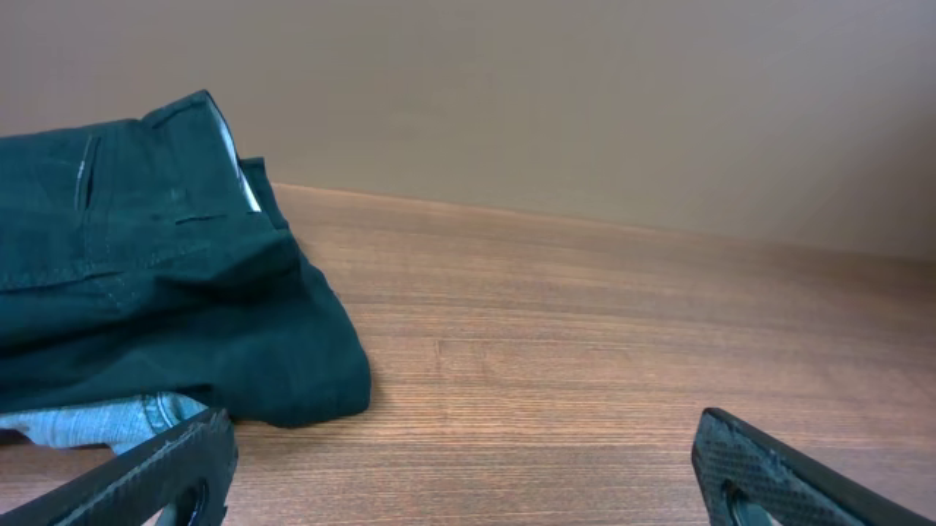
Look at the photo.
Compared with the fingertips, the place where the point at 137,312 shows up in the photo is higher.
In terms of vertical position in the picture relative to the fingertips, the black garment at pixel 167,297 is further up.
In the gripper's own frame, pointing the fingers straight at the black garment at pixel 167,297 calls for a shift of 15.8 cm left and 5.2 cm down.
